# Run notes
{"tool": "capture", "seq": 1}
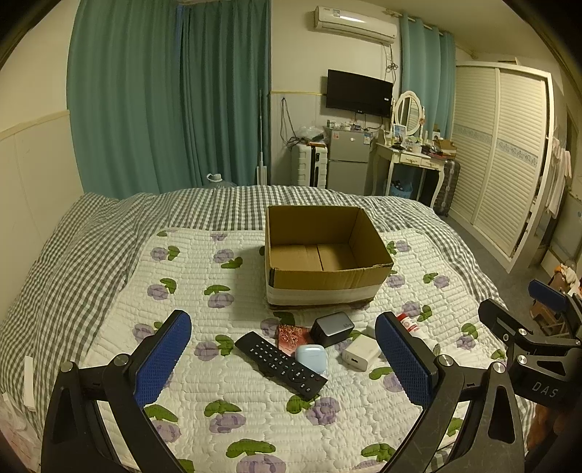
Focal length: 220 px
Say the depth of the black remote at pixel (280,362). Approx. 11.5 inches
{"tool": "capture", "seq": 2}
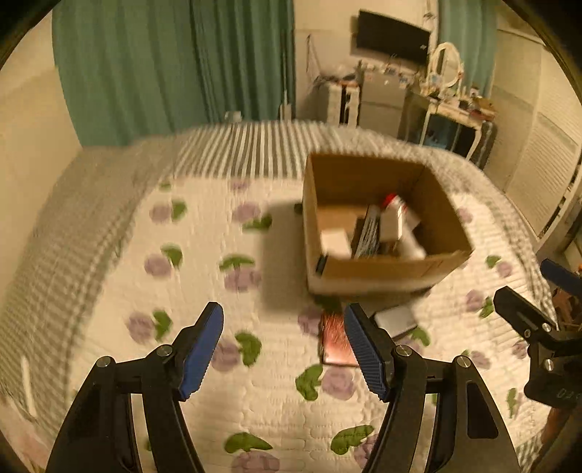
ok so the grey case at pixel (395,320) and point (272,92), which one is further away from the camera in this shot Point (272,92)
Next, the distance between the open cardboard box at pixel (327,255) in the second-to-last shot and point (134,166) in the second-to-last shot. Approx. 55.7 inches
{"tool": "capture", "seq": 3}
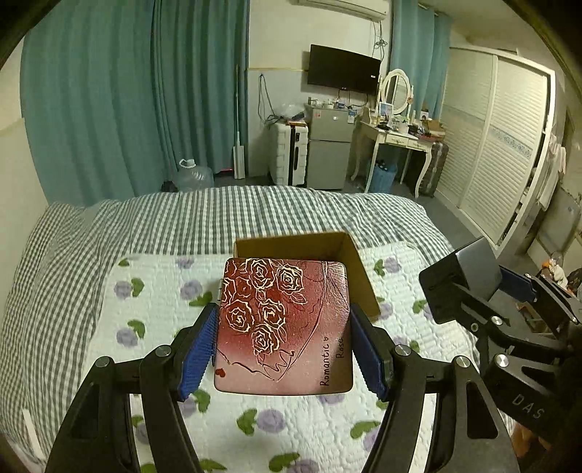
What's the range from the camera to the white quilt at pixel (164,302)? Approx. 15.7 inches
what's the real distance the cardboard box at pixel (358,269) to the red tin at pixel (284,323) Approx. 12.5 inches
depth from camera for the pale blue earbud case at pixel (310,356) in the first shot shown Approx. 12.0 inches
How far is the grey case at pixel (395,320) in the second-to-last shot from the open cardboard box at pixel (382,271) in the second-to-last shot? Approx. 3.0 inches
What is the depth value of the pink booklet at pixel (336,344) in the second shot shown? Approx. 9.9 inches
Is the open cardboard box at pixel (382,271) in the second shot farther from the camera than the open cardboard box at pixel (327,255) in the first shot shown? No
